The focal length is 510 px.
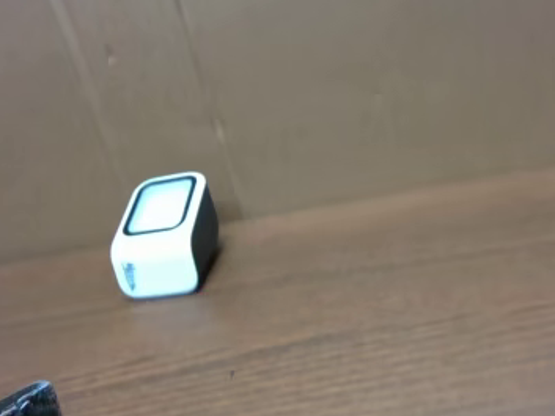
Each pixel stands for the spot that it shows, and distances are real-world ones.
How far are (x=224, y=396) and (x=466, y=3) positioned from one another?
454 millimetres

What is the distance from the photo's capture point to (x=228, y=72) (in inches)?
23.61

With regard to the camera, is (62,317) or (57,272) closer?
(62,317)

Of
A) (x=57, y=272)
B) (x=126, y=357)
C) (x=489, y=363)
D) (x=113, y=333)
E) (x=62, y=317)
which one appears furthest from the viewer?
(x=57, y=272)

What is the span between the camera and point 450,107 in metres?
0.575

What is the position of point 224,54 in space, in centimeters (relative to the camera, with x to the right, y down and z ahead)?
(-6.0, -17.5, 59.1)

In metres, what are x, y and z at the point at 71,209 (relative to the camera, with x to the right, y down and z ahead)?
(-0.277, 0.003, 0.704)

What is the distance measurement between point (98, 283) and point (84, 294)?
0.87 inches

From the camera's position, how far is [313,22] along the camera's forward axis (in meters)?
0.563

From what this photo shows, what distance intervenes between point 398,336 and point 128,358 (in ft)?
0.773

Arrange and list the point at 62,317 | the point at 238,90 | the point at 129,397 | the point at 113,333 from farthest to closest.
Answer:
the point at 238,90, the point at 62,317, the point at 113,333, the point at 129,397

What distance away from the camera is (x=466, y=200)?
55.8 cm

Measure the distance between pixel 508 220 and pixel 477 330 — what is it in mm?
172

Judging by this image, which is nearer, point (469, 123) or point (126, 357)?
point (126, 357)

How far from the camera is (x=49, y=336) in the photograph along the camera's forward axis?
0.520 m

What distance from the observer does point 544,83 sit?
548 millimetres

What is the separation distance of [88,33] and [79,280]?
29.1 cm

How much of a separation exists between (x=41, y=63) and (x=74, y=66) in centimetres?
4.1

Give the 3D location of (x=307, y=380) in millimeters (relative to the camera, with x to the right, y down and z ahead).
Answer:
(22, 126, 366)

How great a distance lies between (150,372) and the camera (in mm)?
423

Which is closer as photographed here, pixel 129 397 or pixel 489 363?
pixel 489 363

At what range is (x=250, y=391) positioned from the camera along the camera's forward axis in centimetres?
37.1

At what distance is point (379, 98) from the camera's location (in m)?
0.584
